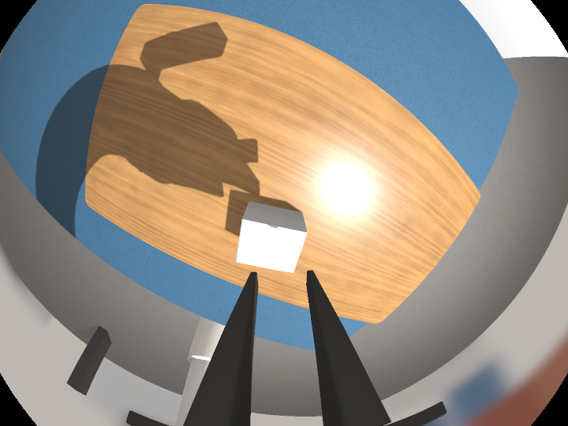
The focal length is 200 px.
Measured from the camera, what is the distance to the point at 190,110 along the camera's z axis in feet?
0.51

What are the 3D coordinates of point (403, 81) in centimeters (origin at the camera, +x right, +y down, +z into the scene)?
(11.5, -12.7, 14.3)

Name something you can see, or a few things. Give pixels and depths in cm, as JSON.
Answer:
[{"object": "block", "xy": [270, 237], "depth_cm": 16.1}]

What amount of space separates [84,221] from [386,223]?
41.0 cm

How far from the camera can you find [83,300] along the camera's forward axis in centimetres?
125.9

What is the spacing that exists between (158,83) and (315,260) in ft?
0.82

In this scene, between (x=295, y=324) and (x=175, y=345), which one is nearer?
(x=295, y=324)

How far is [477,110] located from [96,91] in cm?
45.7

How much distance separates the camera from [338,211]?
0.647 feet

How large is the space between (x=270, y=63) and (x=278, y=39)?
0.03 m

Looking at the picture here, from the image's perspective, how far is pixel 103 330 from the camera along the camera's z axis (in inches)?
56.41

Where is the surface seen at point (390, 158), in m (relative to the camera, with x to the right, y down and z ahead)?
(0.104, -0.054, 0.175)

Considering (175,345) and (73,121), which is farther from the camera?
(175,345)

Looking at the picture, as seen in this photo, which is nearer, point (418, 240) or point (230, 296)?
point (418, 240)

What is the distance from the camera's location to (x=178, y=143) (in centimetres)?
16.6

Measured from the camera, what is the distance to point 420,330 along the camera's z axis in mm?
1407

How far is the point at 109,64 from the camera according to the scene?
4.73 inches

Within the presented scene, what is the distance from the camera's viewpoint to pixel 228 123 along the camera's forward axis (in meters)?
0.16
